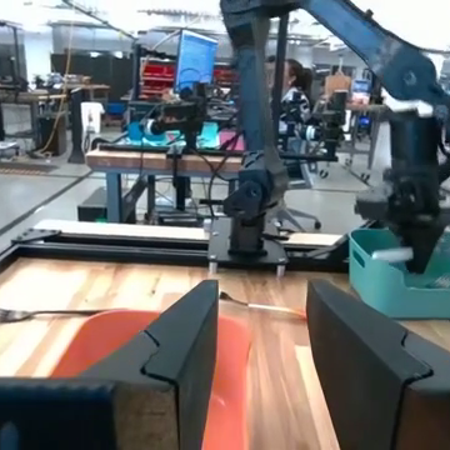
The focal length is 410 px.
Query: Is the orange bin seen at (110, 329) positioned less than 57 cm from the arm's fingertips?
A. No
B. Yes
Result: B.
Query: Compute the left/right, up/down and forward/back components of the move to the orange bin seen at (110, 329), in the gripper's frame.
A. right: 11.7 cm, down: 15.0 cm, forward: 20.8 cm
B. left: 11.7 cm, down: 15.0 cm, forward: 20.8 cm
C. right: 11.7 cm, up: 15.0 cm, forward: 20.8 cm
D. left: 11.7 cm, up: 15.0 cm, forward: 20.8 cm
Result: B.
